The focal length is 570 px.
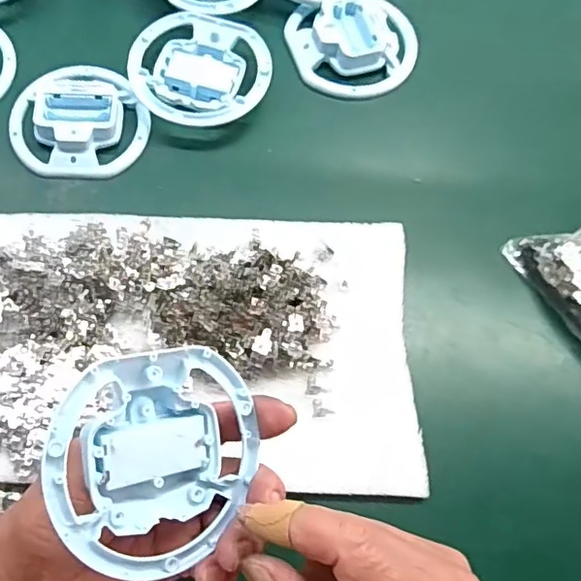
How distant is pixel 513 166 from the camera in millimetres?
499

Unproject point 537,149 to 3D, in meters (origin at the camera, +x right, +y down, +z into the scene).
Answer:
(0.183, -0.102, 0.513)

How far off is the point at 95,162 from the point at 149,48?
105mm

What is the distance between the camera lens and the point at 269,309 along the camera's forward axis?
1.213 feet

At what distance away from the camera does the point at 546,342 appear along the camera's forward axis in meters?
0.433

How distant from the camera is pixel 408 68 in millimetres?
519

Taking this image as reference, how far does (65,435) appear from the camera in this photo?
211mm

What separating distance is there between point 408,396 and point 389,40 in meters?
0.291

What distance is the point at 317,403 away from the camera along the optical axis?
0.367 metres

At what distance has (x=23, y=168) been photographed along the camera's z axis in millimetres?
415

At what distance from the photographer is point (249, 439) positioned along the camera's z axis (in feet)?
0.893

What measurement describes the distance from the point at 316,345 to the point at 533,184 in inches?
8.85

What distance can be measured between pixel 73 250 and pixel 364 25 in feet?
0.982

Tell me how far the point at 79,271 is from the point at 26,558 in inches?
7.43

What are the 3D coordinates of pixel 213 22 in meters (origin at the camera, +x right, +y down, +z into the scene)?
(-0.067, -0.207, 0.484)

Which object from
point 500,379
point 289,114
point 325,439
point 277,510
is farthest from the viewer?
point 289,114

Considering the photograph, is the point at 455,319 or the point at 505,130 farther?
the point at 505,130

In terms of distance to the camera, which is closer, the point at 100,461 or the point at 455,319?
the point at 100,461

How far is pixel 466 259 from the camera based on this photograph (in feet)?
1.473

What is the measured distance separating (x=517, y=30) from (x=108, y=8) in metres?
0.348

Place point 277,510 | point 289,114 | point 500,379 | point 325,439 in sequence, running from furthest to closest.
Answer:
1. point 289,114
2. point 500,379
3. point 325,439
4. point 277,510

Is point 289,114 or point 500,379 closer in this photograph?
point 500,379

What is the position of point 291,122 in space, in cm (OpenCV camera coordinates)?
(-0.6, -12.5, 47.4)
